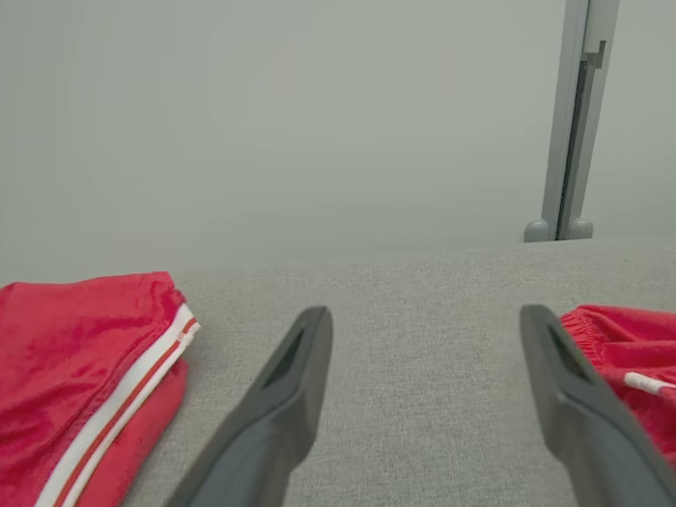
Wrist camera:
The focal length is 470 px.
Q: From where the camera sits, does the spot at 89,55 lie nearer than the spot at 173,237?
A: Yes.
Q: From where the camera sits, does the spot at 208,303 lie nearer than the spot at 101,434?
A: No.
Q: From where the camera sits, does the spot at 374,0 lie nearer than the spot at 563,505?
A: No.
